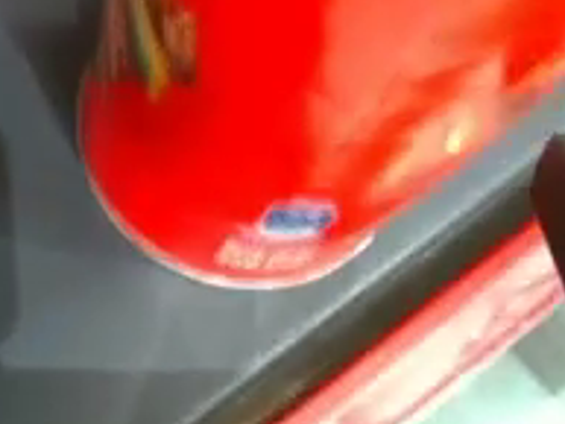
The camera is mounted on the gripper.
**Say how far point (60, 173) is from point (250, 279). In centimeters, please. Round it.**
approximately 4cm

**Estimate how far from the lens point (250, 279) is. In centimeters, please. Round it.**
approximately 19cm

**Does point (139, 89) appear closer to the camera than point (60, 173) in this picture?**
yes

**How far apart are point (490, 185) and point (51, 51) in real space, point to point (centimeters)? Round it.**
approximately 10cm

